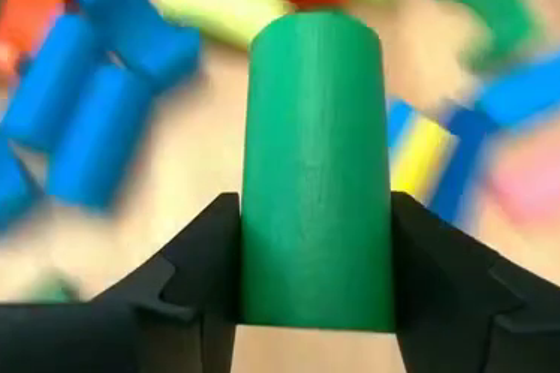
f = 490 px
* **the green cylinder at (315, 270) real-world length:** 0.059m.
